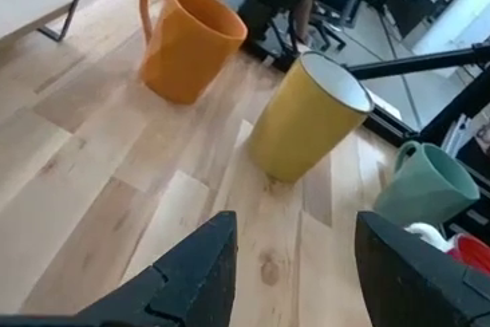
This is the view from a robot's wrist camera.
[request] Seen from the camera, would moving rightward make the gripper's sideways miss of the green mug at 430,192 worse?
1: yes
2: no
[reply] 2
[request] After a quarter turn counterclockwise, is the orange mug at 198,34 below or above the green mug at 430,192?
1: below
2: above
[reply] 1
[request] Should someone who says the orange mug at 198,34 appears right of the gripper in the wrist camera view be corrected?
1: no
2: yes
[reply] 2
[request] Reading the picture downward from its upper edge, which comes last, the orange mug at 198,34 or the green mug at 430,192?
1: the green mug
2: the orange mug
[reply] 1
